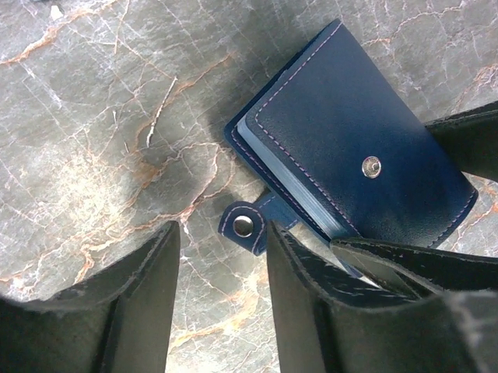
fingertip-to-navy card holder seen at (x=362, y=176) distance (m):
0.063
